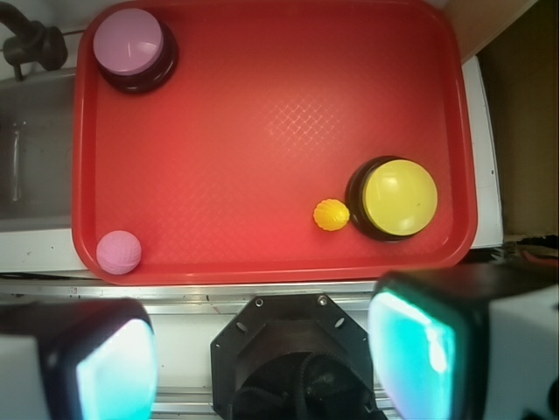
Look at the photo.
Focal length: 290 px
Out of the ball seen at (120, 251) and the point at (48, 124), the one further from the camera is the point at (48, 124).
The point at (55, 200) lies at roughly 30.7 cm from the camera.
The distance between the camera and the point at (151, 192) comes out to 30.0 cm.
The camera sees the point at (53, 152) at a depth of 31.2 cm.
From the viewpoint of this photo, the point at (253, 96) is 30.9 cm away.
